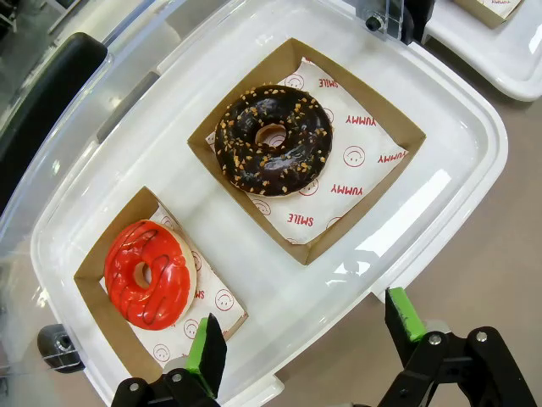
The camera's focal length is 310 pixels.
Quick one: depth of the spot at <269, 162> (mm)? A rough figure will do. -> about 218 millimetres
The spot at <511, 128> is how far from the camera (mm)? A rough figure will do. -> about 213 millimetres
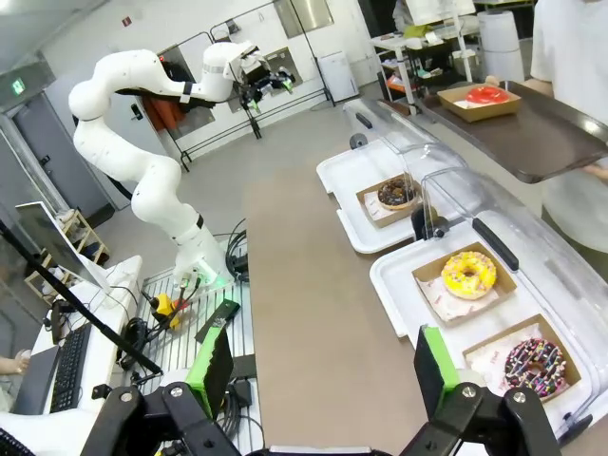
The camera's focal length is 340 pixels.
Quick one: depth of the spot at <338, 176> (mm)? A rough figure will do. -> about 979 millimetres
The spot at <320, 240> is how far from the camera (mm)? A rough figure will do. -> about 808 millimetres
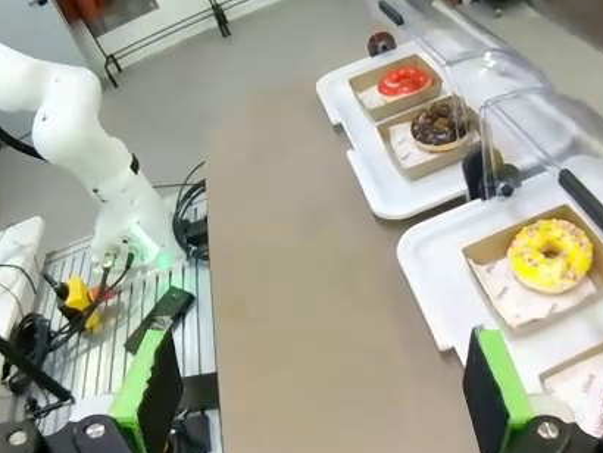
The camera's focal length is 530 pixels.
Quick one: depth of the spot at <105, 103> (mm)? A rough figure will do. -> about 3844 millimetres
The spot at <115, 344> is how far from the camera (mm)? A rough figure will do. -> about 939 millimetres
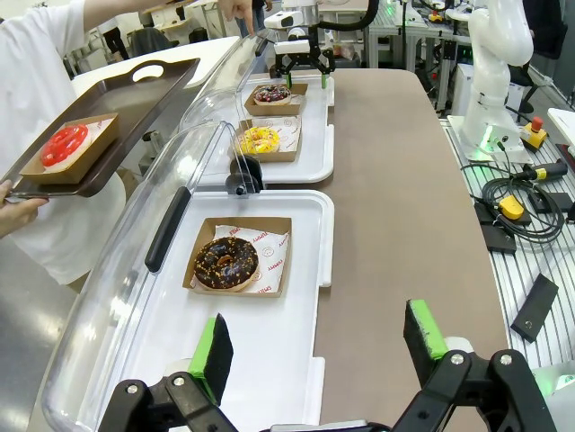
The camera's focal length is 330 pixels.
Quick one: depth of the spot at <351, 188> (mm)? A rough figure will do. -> about 570 millimetres
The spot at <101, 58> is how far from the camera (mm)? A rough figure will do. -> about 3968 millimetres
